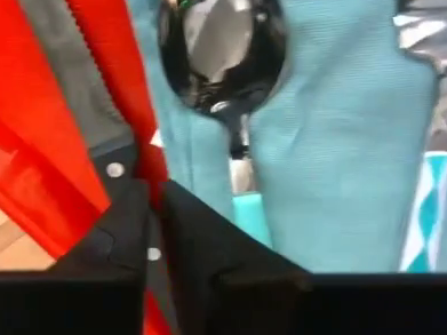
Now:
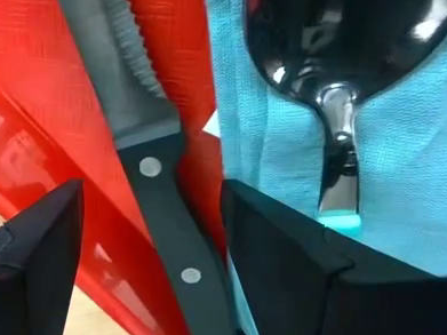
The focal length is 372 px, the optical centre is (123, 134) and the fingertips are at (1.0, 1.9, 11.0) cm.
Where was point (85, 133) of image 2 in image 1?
[68, 151]
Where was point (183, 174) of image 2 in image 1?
[139, 174]
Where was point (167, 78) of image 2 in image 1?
[122, 107]
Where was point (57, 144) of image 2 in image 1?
[48, 161]
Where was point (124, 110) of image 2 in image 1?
[94, 130]
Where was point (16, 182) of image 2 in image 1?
[22, 192]
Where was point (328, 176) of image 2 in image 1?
[235, 168]
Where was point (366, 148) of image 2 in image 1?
[257, 146]
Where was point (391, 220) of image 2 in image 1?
[281, 195]
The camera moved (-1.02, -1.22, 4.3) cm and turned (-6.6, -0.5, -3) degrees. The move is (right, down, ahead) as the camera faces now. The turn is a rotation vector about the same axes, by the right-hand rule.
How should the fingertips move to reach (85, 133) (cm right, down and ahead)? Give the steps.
Match in image 1: (68, 151)
Lens distortion: small
Without the rotation = (68, 151) rotated by (6.6, 0.5, 3) degrees = (72, 105)
Shift in y = 105 - 133 = -28 px
Pixels from centre = 105 - 134 = -29 px
Depth = (focal length * move down - pixels from centre * move ahead) / shift = (372 * (-1.22) - (-29) * 4.3) / (-28) = (-453.84 - (-124.7)) / (-28) = -329.14 / (-28) = 11.8 cm
Right of the camera = (x - centre x) * depth / focal length = (85 - 123) * 11.8 / 372 = -1.2 cm
Down from the camera = (y - centre y) * depth / focal length = (133 - 134) * 11.8 / 372 = 0.0 cm
Offset = (right, down, depth) - fingertips = (-1.2, 0.0, 11.8) - (1.0, 1.9, 11.0) = (-2.2, -1.9, 0.8) cm
If I closed now, would that point be between the fingertips? maybe
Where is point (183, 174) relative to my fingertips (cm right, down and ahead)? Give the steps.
Match in image 1: (139, 174)
Lens distortion: small
Without the rotation = (139, 174) rotated by (6.6, 0.5, 3) degrees = (141, 132)
Shift in x = 141 - 183 = -42 px
Pixels from centre = 141 - 123 = 18 px
Depth = (focal length * move right - pixels from centre * move ahead) / shift = (372 * (-1.02) - 18 * 4.3) / (-42) = (-379.44 - 77.4) / (-42) = -456.84 / (-42) = 10.9 cm
Right of the camera = (x - centre x) * depth / focal length = (183 - 123) * 10.9 / 372 = 1.8 cm
Down from the camera = (y - centre y) * depth / focal length = (174 - 134) * 10.9 / 372 = 1.2 cm
Offset = (right, down, depth) - fingertips = (1.8, 1.2, 10.9) - (1.0, 1.9, 11.0) = (0.8, -0.7, -0.1) cm
If I closed now, would that point be between the fingertips? yes
